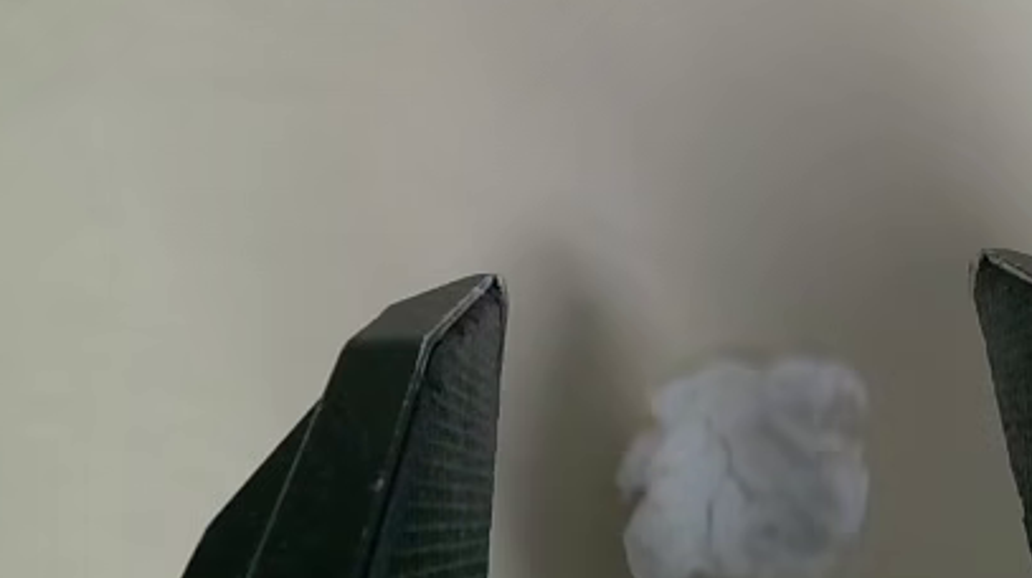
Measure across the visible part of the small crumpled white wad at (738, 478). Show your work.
Physical span: about 3.2 cm
Endpoints: (617, 483), (868, 473)
Span in the image = sqrt((868 - 617)^2 + (483 - 473)^2) = 251 px
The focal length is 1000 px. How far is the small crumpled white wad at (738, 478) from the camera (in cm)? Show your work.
Distance from the camera = focal length * physical span / span in the image = 1000 * 3.2 / 251 = 12.7 cm
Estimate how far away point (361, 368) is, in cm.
7.2
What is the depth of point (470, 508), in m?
0.080
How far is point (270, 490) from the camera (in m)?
0.065
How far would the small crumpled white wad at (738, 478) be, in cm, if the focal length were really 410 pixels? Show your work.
Distance from the camera = focal length * physical span / span in the image = 410 * 3.2 / 251 = 5.2 cm
